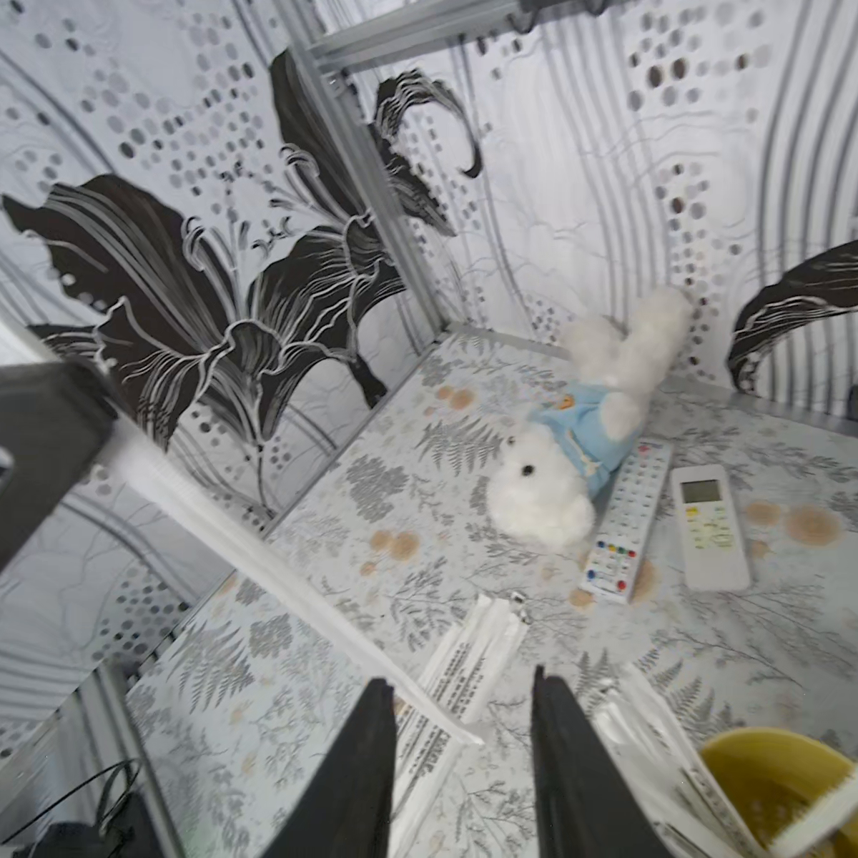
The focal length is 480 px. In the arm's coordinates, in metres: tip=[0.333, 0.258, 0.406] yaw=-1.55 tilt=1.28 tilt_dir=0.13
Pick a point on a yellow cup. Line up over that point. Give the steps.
Yellow cup: at (773, 770)
Spot straight below the gripper: below the picture
Gap right in the picture: about 0.092 m
Gap up in the picture: about 0.045 m
Picture right, in the arm's axes = (cos(yaw), sin(yaw)) = (cos(-1.55), sin(-1.55)) = (0.021, -1.000)
Picture up, in the arm's axes = (-sin(yaw), cos(yaw)) = (1.000, 0.021)
Move = gap right * picture right + gap up * picture up = 0.092 * (0.021, -1.000) + 0.045 * (1.000, 0.021) = (0.047, -0.091) m
Target = tip + move = (0.333, 0.258) + (0.047, -0.091) = (0.380, 0.167) m
Length of the move = sqrt(0.047^2 + (-0.091)^2) = 0.102 m
Lined up to begin with (within 0.02 m)? 0.102 >= 0.02, so no
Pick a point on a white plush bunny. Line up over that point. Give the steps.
White plush bunny: at (573, 442)
Spot straight below the gripper: below the picture
Gap right in the picture: about 0.014 m
Gap up in the picture: about 0.320 m
Picture right, in the arm's axes = (cos(yaw), sin(yaw)) = (cos(-1.55), sin(-1.55)) = (0.021, -1.000)
Picture up, in the arm's axes = (-sin(yaw), cos(yaw)) = (1.000, 0.021)
Move = gap right * picture right + gap up * picture up = 0.014 * (0.021, -1.000) + 0.320 * (1.000, 0.021) = (0.320, -0.007) m
Target = tip + move = (0.333, 0.258) + (0.320, -0.007) = (0.653, 0.251) m
Length of the move = sqrt(0.320^2 + (-0.007)^2) = 0.320 m
Lined up to begin with (within 0.02 m)? 0.320 >= 0.02, so no
